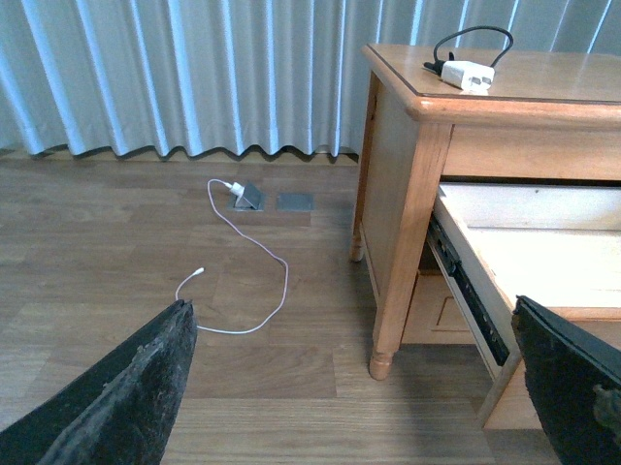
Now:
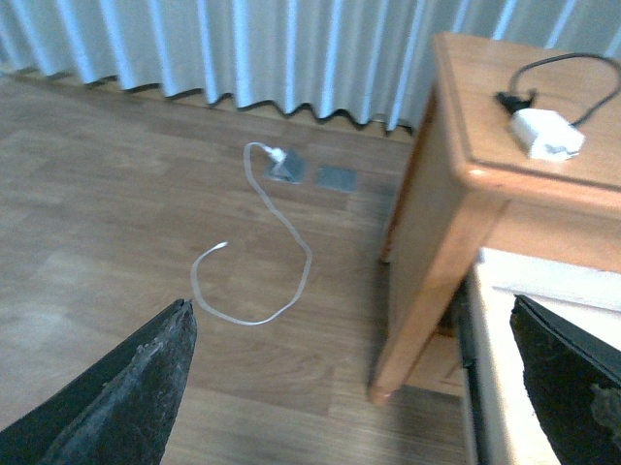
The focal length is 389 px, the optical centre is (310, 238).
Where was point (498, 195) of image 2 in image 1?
[445, 120]
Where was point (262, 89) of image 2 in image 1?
[211, 137]
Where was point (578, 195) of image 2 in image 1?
[503, 107]
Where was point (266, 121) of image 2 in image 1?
[219, 165]
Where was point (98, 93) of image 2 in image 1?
[47, 162]
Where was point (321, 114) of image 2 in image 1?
[270, 151]
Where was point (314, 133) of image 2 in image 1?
[267, 169]
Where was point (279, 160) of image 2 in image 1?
[240, 193]
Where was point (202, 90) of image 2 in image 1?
[153, 146]
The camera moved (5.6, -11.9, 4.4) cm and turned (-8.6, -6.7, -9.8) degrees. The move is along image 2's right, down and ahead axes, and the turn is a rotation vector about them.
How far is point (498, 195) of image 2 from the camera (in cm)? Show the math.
Match in image 1: (445, 120)
Lens distortion: small
Corrected for the turn = (445, 120) rotated by (8.6, 6.7, 9.8) degrees = (534, 77)
Disparity in y = 77 − 195 = -118 px
Pixels from centre = 77 − 238 = -161 px
Depth = (focal length × move down − pixels from centre × move ahead) ÷ disparity = (389 × (-11.9) − (-161) × 4.4) ÷ (-118) = (-4629.1 − (-708.4)) ÷ (-118) = -3920.7 ÷ (-118) = 33.2 cm
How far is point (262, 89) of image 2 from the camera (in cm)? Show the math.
Match in image 1: (211, 137)
Lens distortion: small
Corrected for the turn = (211, 137) rotated by (8.6, 6.7, 9.8) degrees = (278, 62)
Disparity in y = 62 − 89 = -27 px
Pixels from centre = 62 − 238 = -176 px
Depth = (focal length × move down − pixels from centre × move ahead) ÷ disparity = (389 × (-11.9) − (-176) × 4.4) ÷ (-27) = (-4629.1 − (-774.4)) ÷ (-27) = -3854.7 ÷ (-27) = 142.8 cm
